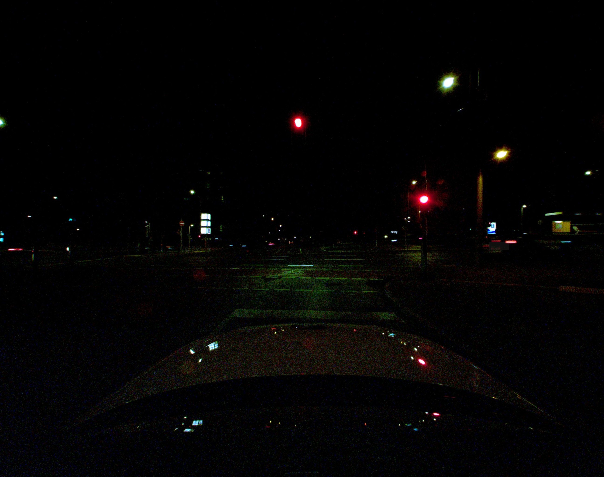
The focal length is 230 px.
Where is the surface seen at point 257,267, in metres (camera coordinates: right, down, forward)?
(-2.75, 1.67, 12.76)

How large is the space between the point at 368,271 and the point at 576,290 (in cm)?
646

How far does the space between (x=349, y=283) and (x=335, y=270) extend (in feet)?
9.94

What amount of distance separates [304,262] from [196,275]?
7.06 meters

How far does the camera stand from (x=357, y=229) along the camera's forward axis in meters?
50.8

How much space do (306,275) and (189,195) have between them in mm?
60559

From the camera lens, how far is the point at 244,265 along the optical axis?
535 inches

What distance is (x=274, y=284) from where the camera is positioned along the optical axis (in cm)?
777

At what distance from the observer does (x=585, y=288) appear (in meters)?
5.84

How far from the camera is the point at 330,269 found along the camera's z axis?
11.6 metres

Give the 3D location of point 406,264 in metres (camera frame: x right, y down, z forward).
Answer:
(6.08, 1.63, 13.72)

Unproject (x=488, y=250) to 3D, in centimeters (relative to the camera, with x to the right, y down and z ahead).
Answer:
(1171, 81, 1450)

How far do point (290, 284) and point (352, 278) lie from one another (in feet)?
8.75

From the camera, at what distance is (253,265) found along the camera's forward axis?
13.4m

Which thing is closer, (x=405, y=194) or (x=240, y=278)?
(x=240, y=278)

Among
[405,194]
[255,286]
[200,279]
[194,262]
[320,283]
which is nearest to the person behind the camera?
[255,286]

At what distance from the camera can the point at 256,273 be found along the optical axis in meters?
10.2

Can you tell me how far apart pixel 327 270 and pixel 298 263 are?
139 inches

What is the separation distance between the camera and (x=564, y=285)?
636 centimetres

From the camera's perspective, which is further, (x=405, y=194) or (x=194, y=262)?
(x=405, y=194)

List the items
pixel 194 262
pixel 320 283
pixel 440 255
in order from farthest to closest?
pixel 440 255
pixel 194 262
pixel 320 283

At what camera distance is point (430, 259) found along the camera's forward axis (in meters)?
15.9

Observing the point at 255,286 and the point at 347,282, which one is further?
the point at 347,282
